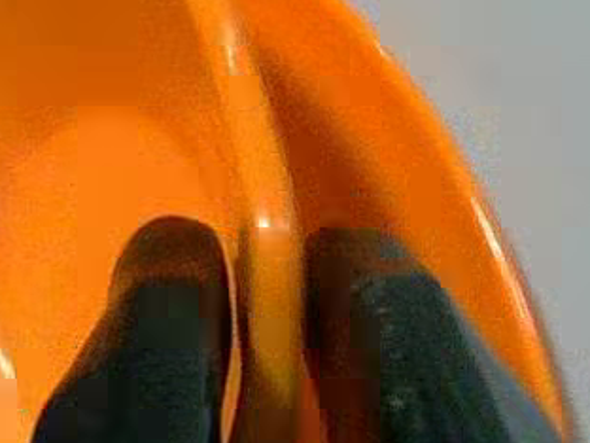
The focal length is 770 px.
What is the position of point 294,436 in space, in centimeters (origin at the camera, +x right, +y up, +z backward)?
(0.0, -2.2, -8.0)

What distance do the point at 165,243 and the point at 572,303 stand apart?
0.176 feet

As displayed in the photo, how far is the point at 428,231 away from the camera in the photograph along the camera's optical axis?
10.2 cm

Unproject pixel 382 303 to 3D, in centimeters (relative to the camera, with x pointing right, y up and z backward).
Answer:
(0.8, -0.8, -7.3)

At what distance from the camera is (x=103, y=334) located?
0.229 feet

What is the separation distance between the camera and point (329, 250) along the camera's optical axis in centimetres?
8.4

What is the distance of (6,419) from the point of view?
19.9cm

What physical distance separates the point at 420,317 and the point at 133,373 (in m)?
0.03

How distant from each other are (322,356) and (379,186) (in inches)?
1.31

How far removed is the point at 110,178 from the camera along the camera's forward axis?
0.534ft

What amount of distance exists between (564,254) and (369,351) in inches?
1.75

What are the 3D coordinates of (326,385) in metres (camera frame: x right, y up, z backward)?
(0.003, -0.016, -0.077)

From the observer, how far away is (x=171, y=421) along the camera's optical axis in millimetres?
62

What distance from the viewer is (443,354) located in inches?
2.67

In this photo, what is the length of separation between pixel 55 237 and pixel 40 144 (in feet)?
0.07

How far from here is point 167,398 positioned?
6.3cm

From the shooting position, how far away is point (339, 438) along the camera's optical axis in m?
0.07
